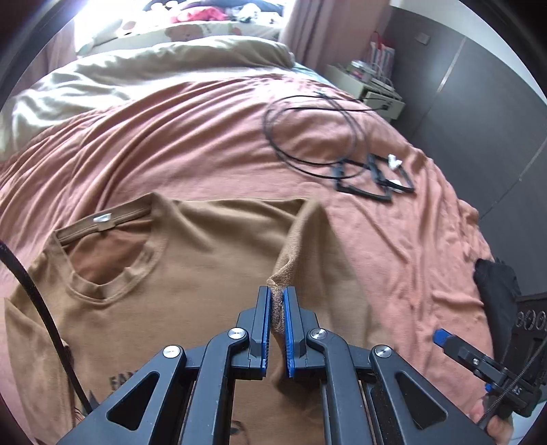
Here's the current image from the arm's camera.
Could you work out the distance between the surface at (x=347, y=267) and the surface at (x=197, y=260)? 0.158 metres.
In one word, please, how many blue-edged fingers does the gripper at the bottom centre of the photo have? Two
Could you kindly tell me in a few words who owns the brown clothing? Sorry, the photo can't show that.
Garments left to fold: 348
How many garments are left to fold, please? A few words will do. 348 garments
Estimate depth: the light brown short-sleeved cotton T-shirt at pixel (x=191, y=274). 0.203 metres.
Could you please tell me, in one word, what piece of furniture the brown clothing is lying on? Bed
